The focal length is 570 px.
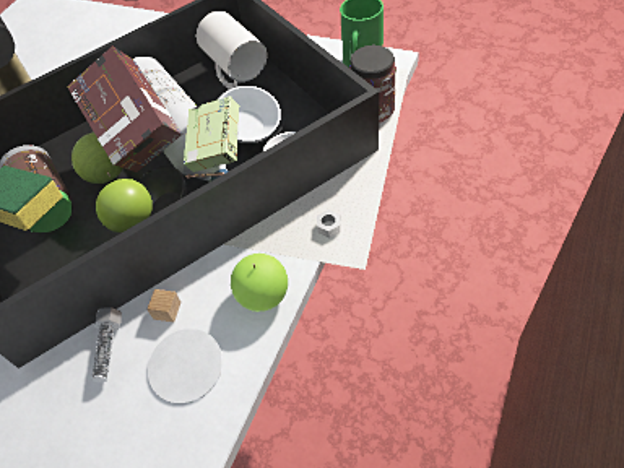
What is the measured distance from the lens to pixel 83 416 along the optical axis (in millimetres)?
687

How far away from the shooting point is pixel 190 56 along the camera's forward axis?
1.028 metres

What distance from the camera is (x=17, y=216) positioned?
2.302 feet

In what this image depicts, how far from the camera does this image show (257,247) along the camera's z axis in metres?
0.805

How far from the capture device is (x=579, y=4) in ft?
8.268

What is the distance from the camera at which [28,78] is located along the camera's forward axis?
0.931 metres

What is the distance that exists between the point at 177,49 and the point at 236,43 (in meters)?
0.159

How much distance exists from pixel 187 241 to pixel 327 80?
337mm

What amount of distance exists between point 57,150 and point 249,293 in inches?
19.52

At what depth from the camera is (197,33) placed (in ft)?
3.158

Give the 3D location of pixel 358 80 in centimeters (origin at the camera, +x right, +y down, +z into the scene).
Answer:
(6.6, -21.9, 80.7)

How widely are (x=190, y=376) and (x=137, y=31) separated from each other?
23.16 inches

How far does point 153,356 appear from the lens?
0.720 metres

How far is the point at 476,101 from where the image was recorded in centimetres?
224.5

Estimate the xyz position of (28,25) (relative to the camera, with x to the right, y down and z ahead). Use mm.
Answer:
(-635, -467, 1193)

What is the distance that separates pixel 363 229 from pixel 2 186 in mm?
503

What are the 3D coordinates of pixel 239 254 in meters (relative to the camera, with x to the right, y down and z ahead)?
(-0.103, 0.029, 0.802)

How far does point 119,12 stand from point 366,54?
2.098 feet
